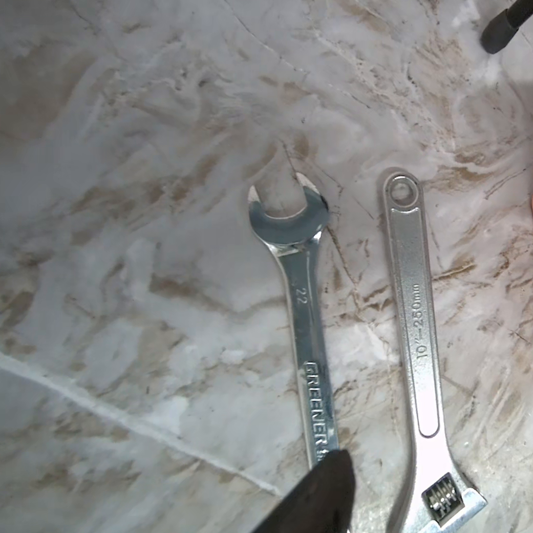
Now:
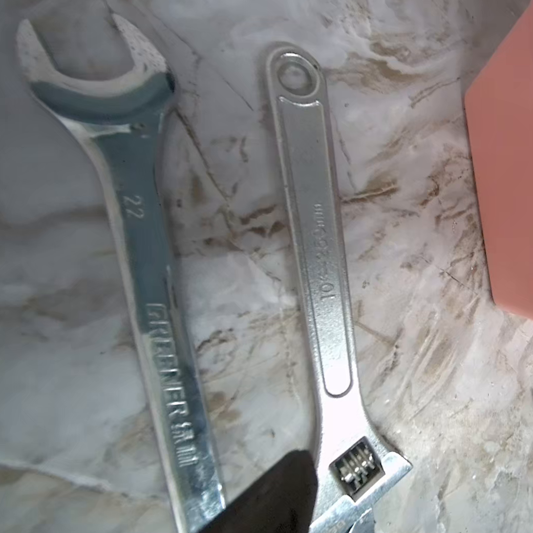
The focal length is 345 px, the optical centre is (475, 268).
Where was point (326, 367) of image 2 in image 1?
[420, 413]
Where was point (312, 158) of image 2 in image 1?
[412, 251]
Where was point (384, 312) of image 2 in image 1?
[464, 367]
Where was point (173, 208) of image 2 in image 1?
[322, 294]
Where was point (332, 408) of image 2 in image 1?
[423, 446]
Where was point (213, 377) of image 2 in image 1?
[342, 416]
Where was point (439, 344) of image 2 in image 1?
[510, 395]
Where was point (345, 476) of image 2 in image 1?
[433, 504]
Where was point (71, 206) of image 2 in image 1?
[267, 297]
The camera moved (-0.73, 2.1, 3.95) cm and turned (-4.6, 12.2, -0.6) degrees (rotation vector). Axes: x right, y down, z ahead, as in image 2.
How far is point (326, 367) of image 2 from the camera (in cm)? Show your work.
In image 1: (420, 413)
Lens distortion: small, but non-square pixels can throw off triangulation
Depth by eye ≈ 16.5 cm
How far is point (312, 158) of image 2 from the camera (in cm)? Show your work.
In image 1: (412, 251)
Lens distortion: small, but non-square pixels can throw off triangulation
Depth by eye ≈ 16.4 cm
